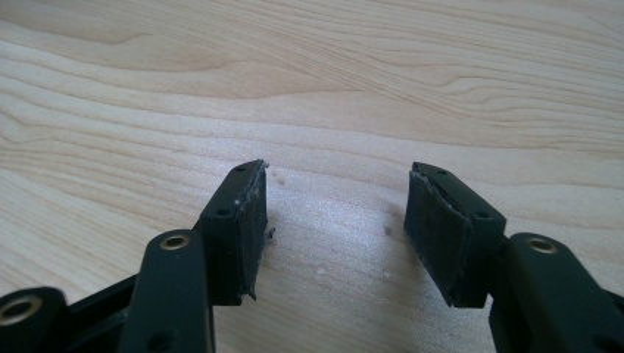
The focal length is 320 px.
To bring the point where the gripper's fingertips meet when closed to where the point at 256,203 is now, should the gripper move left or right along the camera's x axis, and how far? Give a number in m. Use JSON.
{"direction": "left", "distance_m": 0.023}

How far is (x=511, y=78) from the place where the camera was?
0.14m

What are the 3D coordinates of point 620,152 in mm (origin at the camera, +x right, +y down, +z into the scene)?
(121, -9, 125)

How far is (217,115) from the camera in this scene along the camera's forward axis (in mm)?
131

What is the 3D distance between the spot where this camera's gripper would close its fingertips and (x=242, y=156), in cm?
3.9

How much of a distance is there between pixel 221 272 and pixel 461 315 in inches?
2.82

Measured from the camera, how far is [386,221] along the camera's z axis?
10.9 cm

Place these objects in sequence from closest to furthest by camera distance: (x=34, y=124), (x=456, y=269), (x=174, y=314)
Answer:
(x=174, y=314)
(x=456, y=269)
(x=34, y=124)

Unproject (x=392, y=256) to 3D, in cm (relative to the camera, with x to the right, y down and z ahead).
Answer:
(2.6, 2.6, 10.3)

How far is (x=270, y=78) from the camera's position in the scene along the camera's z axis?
0.14m

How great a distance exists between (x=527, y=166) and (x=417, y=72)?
2.37 inches

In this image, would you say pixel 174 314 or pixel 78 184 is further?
pixel 78 184

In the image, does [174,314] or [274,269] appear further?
[274,269]

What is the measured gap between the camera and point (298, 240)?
0.10 meters

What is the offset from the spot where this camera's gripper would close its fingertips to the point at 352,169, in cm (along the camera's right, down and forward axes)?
(0.6, -0.9, 0.7)

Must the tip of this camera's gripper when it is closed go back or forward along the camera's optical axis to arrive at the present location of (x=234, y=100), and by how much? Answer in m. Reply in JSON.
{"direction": "forward", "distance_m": 0.023}

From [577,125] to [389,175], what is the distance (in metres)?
0.09

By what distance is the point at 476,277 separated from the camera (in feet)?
0.23

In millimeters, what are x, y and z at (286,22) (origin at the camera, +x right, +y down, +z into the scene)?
(-13, -78, 162)

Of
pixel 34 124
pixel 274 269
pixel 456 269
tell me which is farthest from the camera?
pixel 34 124

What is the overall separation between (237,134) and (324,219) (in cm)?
4.9

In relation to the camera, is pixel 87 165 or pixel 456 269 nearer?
pixel 456 269

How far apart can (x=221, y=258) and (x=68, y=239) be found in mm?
70

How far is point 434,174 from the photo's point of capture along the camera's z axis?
86mm

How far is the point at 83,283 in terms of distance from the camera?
98mm

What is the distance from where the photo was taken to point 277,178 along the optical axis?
0.383 ft

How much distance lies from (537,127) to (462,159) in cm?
3.9
